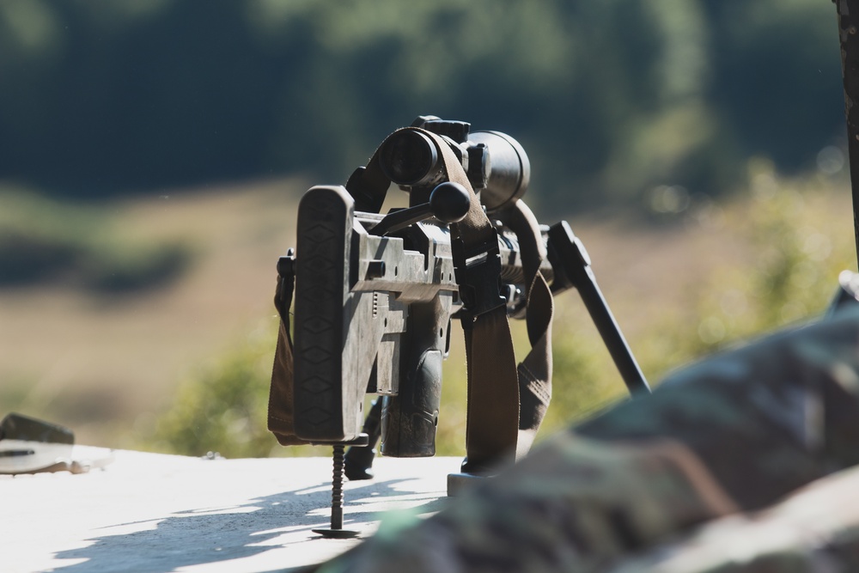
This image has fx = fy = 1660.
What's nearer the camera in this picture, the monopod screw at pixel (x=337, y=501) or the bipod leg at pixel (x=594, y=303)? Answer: The nearer to the camera, of the monopod screw at pixel (x=337, y=501) and the bipod leg at pixel (x=594, y=303), is the monopod screw.
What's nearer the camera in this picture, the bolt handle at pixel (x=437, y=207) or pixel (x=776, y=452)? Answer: The nearer to the camera, of the bolt handle at pixel (x=437, y=207) and pixel (x=776, y=452), is pixel (x=776, y=452).
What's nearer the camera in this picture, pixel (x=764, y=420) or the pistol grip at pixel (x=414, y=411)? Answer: The nearer to the camera, of pixel (x=764, y=420) and the pistol grip at pixel (x=414, y=411), is pixel (x=764, y=420).
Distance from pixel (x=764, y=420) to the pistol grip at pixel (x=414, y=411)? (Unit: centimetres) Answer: The distance separating the pistol grip at pixel (x=414, y=411) and pixel (x=764, y=420) is roughly 46.1 cm.
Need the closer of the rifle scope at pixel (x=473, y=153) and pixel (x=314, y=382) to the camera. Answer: The nearer to the camera, of the rifle scope at pixel (x=473, y=153) and pixel (x=314, y=382), is pixel (x=314, y=382).
